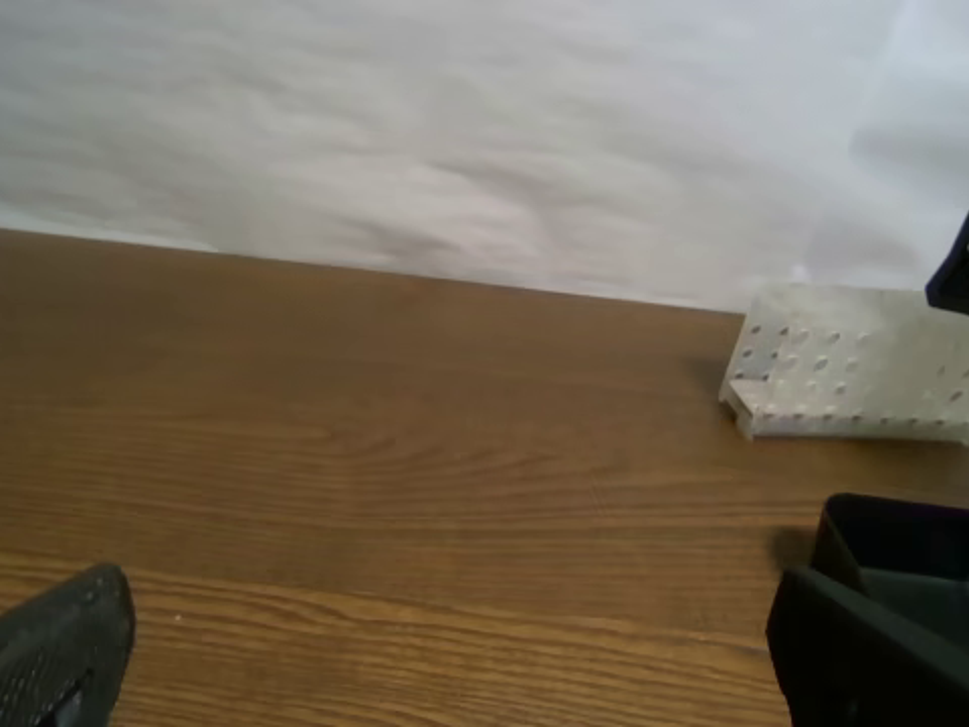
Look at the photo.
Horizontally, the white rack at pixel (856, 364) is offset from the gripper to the right.
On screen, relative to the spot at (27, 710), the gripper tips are higher.
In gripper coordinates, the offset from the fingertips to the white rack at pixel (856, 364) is 10.1 inches right, 4.8 inches down and 13.4 inches forward.
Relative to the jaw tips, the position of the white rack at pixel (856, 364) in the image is higher.
